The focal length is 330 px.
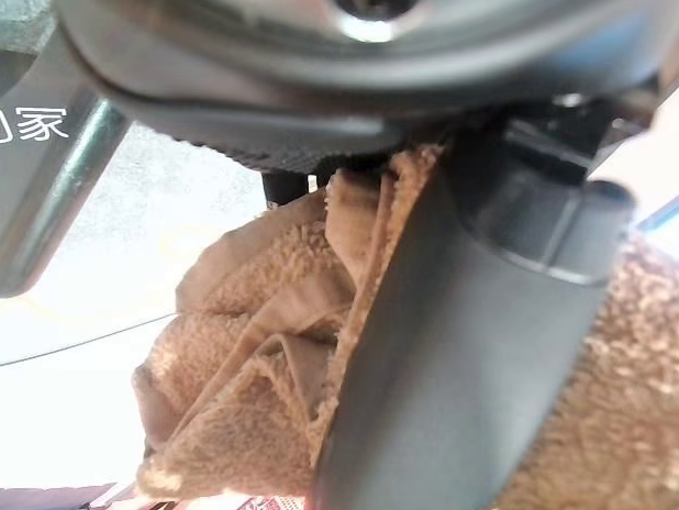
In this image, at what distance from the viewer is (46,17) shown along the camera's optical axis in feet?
0.654

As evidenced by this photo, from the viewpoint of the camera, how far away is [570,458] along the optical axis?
0.227 ft

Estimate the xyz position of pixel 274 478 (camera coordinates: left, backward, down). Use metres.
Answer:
(0.019, -0.094, 0.064)

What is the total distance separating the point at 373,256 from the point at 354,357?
0.080 feet

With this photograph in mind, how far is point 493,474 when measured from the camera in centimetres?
6.4

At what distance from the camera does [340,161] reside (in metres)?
0.078

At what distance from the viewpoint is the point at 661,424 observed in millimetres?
64

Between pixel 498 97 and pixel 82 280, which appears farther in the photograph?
pixel 82 280

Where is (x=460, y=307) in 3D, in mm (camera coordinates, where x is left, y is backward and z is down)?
(-22, -59, 10)

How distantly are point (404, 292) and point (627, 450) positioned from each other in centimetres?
5.8

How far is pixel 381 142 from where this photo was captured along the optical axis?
0.202 feet

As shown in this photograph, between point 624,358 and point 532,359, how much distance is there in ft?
0.092

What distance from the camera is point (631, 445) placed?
65 mm

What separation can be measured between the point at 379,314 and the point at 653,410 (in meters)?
0.061

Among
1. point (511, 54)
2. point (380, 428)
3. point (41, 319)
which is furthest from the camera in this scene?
point (41, 319)

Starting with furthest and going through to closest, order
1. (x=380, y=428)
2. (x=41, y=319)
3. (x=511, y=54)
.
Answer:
(x=41, y=319) > (x=380, y=428) > (x=511, y=54)

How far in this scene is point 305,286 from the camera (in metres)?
0.093

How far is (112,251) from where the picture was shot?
0.818 metres

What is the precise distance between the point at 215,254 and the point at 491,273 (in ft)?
0.288

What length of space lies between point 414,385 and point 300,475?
0.052m

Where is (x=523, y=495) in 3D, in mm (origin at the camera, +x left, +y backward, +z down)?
(-41, -70, 53)

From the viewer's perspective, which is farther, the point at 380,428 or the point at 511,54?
the point at 380,428

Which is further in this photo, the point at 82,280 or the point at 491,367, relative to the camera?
the point at 82,280
